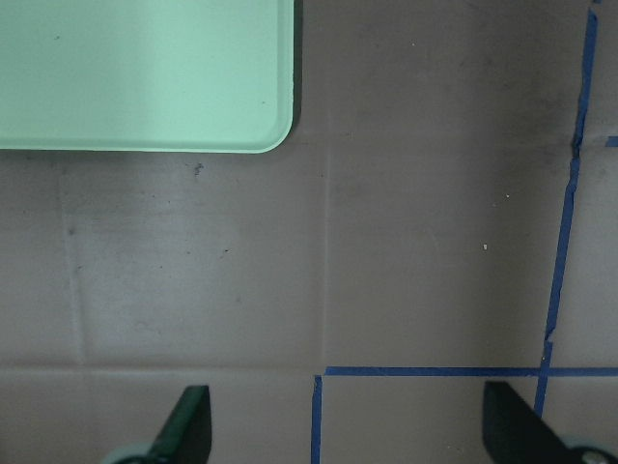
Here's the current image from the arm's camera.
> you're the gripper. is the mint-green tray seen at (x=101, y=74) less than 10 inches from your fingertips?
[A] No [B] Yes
[A]
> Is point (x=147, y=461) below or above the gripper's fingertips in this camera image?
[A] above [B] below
[B]
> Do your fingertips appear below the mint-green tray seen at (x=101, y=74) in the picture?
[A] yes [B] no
[A]
